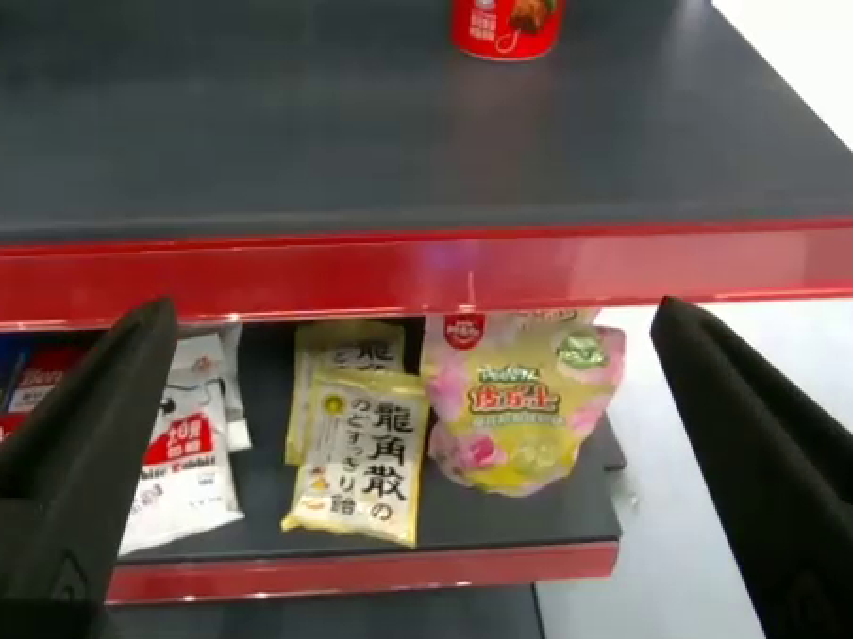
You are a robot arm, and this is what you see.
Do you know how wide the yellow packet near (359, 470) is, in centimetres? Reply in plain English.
About 11.8 centimetres across.
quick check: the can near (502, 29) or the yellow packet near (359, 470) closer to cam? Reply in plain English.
The can is closer.
